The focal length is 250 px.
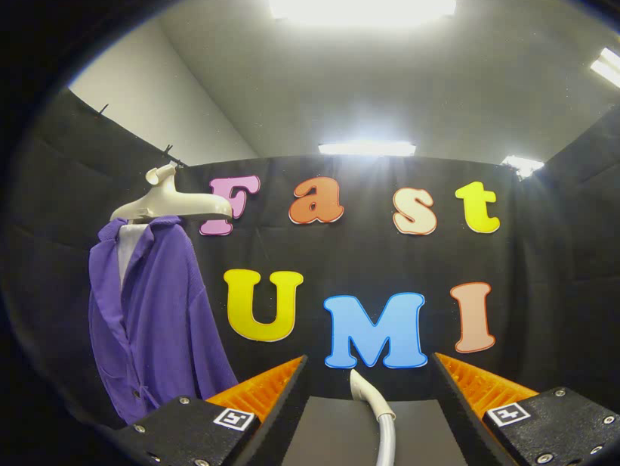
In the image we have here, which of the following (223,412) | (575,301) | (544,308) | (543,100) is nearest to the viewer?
(223,412)

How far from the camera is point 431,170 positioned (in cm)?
98.9

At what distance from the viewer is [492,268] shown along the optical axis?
712 mm

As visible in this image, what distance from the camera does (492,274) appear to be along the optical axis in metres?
0.703

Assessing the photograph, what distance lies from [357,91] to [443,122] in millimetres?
1019

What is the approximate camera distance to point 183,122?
175.6 cm

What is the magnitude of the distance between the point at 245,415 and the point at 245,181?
116.8cm

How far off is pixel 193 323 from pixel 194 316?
1.3 centimetres

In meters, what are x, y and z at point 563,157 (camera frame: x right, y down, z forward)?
(0.874, -0.359, 0.494)

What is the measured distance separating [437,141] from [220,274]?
9.328 ft

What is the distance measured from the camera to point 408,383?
2.090 feet

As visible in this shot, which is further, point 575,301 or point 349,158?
point 349,158

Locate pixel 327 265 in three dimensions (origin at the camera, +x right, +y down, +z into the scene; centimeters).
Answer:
(6.2, 13.6, 91.0)

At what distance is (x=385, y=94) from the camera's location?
1.964 m

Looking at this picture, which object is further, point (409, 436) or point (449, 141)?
point (449, 141)

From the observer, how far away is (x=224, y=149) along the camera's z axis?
255.7 centimetres

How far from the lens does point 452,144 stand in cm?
248.5
